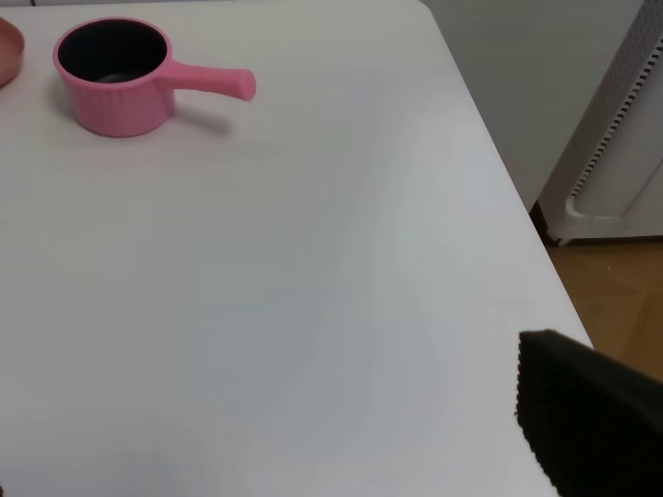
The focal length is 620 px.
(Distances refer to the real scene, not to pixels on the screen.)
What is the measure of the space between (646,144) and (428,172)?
2.715 feet

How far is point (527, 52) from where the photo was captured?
957 millimetres

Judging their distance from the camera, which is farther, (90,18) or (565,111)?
(565,111)

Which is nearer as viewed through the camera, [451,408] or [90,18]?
[451,408]

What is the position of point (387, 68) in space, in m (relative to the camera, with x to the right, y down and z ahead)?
(0.059, -0.184, 0.626)

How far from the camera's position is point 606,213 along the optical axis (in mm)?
1350

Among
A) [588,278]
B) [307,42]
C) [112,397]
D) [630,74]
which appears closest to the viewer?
[112,397]

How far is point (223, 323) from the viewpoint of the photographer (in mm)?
433

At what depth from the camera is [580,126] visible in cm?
122.7

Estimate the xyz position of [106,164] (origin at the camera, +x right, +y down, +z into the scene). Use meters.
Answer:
(-0.187, -0.074, 0.528)

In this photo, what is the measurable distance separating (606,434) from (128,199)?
462mm

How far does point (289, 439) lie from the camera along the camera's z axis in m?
0.38

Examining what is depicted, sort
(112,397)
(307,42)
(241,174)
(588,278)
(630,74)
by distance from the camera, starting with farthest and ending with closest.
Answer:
(588,278), (630,74), (307,42), (241,174), (112,397)

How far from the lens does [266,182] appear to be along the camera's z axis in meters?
0.52

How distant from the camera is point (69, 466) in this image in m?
0.37

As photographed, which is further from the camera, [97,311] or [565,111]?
[565,111]

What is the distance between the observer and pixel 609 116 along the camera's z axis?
114.5cm

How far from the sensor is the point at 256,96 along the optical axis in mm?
591

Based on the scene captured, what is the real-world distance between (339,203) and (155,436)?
0.23 meters

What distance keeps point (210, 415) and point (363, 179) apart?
0.774 ft

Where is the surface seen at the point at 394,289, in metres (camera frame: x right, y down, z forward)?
(0.048, 0.027, 0.456)

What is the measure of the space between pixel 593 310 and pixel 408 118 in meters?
0.99

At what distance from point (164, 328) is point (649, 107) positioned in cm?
99.6
